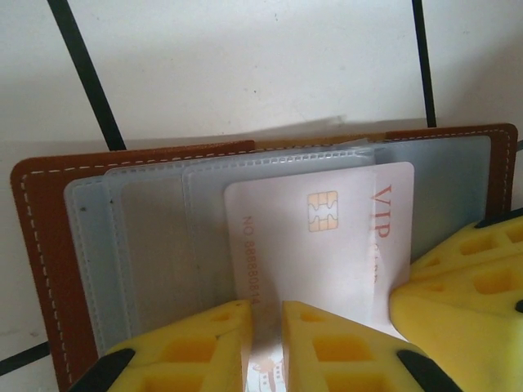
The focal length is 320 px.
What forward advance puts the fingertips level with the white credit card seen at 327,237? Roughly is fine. 1 centimeter
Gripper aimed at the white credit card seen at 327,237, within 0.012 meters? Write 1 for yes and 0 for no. 0
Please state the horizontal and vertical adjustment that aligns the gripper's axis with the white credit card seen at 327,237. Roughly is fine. 2 centimeters right, then 2 centimeters up
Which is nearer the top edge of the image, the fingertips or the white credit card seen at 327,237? the white credit card seen at 327,237
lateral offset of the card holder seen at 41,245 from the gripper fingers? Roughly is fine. 5 centimeters left
